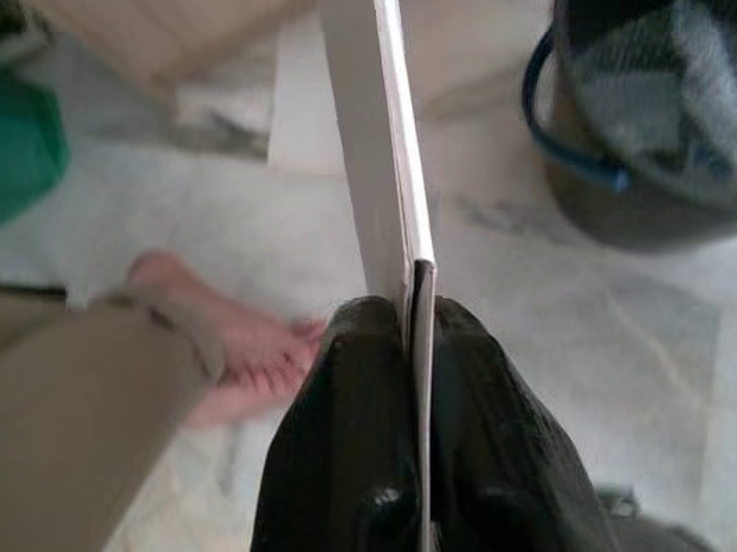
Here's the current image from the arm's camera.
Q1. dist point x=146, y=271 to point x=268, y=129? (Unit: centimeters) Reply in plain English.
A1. A straight line from point x=146, y=271 to point x=268, y=129 would be 29.3 centimeters long.

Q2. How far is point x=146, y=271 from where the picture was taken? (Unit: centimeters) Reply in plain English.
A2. The camera sees point x=146, y=271 at a depth of 52.8 centimeters.

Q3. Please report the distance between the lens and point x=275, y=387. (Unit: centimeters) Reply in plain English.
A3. Point x=275, y=387 is at a depth of 60.9 centimeters.

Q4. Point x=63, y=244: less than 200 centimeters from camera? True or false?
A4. true

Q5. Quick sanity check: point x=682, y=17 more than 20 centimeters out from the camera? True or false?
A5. true

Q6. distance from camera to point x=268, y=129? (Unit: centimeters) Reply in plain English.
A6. The distance between the lens and point x=268, y=129 is 73.9 centimeters.

